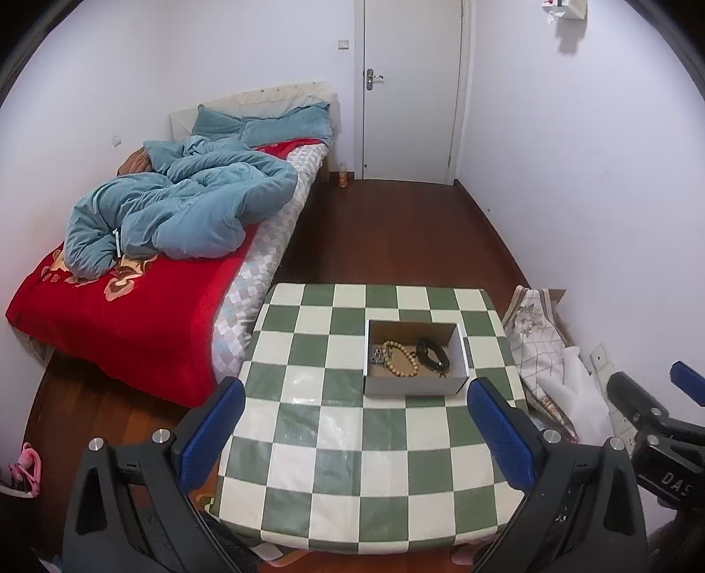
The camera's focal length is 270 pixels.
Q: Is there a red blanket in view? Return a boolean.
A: true
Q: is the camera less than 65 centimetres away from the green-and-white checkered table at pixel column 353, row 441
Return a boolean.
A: true
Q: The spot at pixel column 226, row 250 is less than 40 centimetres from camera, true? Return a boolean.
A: false
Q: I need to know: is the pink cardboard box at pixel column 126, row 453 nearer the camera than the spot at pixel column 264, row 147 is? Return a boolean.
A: not in this picture
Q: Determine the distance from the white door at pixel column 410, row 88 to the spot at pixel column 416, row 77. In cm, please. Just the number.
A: 12.3
